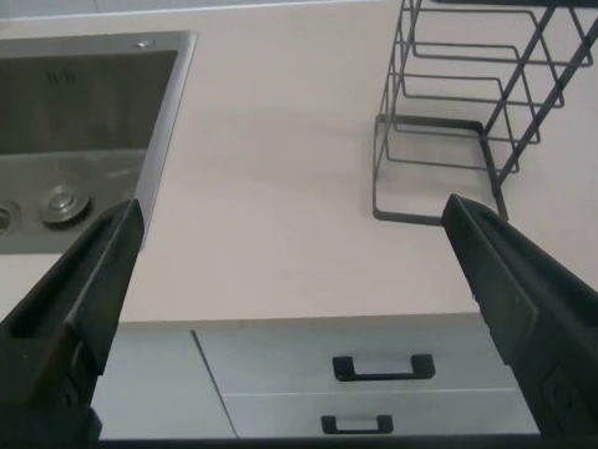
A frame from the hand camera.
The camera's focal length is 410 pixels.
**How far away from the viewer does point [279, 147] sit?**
0.461 meters

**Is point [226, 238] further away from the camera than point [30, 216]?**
no

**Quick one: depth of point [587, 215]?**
0.416 meters

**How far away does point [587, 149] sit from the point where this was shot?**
0.485 meters

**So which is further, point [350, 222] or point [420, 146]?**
point [420, 146]

